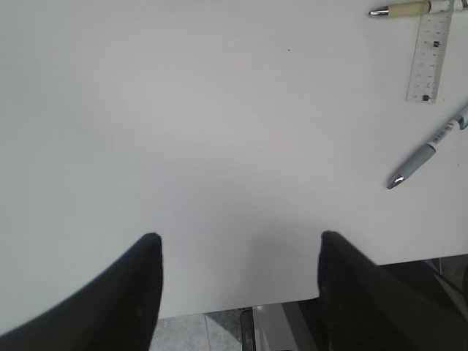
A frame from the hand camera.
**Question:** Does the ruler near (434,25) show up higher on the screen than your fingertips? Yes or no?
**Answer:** Yes

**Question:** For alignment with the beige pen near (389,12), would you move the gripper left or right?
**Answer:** Right

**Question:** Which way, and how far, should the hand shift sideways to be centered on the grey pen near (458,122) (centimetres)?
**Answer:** Right: 20.9 centimetres

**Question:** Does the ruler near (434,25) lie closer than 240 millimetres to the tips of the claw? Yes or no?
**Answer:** No

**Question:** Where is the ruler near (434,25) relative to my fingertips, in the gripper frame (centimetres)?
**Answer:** Right: 18.7 centimetres, up: 7.2 centimetres, forward: 27.0 centimetres

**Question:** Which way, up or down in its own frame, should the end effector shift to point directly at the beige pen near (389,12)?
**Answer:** Up

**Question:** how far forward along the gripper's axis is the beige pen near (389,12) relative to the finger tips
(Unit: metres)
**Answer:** Approximately 0.266 metres

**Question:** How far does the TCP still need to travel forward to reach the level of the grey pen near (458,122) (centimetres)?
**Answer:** Approximately 23.7 centimetres

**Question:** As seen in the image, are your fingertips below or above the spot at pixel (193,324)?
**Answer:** Above

